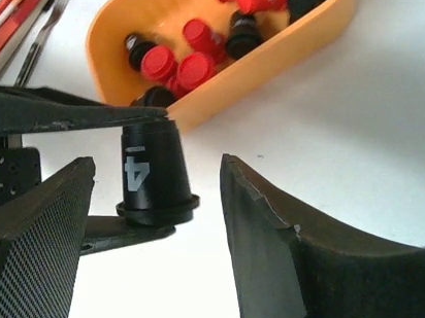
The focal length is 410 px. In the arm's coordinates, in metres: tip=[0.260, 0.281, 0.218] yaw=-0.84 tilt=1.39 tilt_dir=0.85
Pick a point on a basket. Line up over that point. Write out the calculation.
Basket: at (267, 71)
Spot straight below the gripper: (183, 190)
Gap right in the image ~ 0.005 m
Gap up in the image ~ 0.140 m
Image right, in the arm's axes = (cos(yaw), sin(yaw)) = (cos(-0.84), sin(-0.84)) = (0.667, -0.745)
Image up, in the arm's axes = (-sin(yaw), cos(yaw)) = (0.745, 0.667)
Move = gap right * image right + gap up * image up = 0.005 * (0.667, -0.745) + 0.140 * (0.745, 0.667) = (0.108, 0.090) m
Target = tip + move = (0.260, 0.281) + (0.108, 0.090) = (0.368, 0.371) m
Length of the move = sqrt(0.108**2 + 0.090**2) = 0.141 m
Lined up before moving (within 0.02 m)? 0.141 >= 0.02, so no
